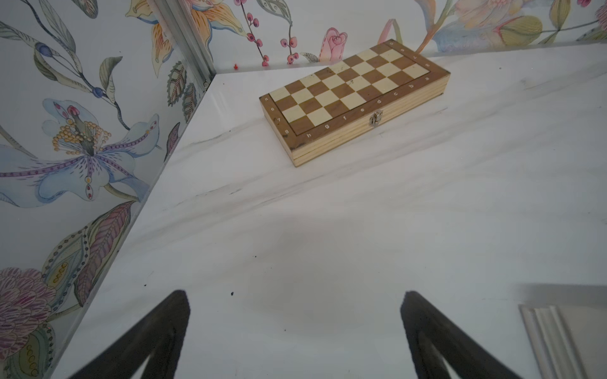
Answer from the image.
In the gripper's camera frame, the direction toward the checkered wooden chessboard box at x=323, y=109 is up.
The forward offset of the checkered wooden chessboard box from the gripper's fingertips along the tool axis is 22.9 cm.
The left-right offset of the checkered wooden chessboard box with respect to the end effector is 3.0 cm to the right.
